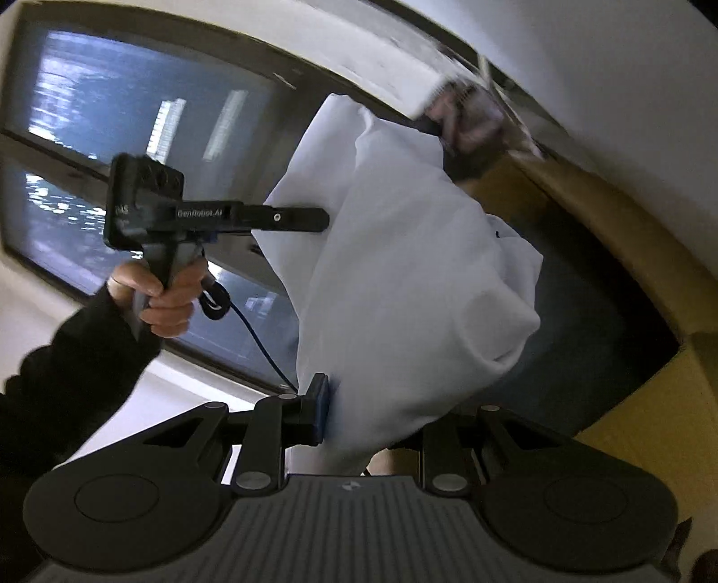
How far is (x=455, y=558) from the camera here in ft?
0.132

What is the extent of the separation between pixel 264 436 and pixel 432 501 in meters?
0.043

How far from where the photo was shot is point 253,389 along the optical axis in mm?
1743

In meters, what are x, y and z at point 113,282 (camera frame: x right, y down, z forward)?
(-0.239, -0.025, 0.288)

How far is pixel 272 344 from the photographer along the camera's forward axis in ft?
5.186

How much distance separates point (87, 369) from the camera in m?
0.292

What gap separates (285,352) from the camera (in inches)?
63.30

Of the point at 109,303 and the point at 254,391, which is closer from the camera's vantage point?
the point at 109,303

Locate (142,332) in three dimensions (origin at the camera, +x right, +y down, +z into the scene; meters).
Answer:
(-0.209, 0.027, 0.301)

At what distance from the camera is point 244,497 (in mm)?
56

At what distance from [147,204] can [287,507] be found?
0.903 feet

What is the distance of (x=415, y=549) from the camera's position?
4.3 cm

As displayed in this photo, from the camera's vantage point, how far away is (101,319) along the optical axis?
29.3 centimetres

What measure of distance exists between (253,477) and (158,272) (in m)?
0.273

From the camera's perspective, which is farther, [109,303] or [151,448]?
[109,303]

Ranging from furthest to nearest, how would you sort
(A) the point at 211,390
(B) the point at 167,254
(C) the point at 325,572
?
(A) the point at 211,390, (B) the point at 167,254, (C) the point at 325,572

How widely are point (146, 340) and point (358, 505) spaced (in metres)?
0.331

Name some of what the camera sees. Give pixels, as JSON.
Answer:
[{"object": "dark window", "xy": [112, 112]}, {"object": "open cardboard box", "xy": [637, 233]}]
